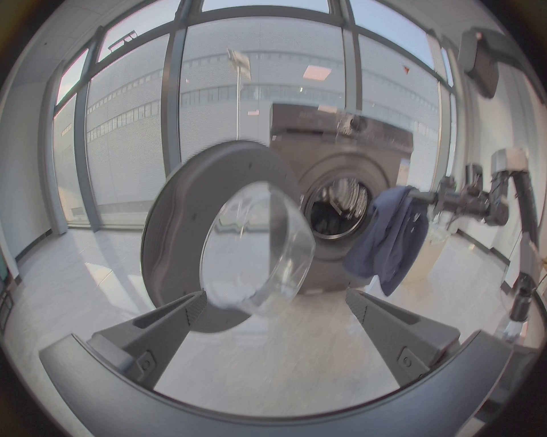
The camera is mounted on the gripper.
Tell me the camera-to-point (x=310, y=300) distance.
69.8 cm

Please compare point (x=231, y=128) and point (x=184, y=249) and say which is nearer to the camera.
point (x=184, y=249)

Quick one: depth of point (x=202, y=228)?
20.2 cm

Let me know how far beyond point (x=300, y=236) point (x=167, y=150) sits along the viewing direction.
55.7 cm

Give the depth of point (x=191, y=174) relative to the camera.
17.0 cm

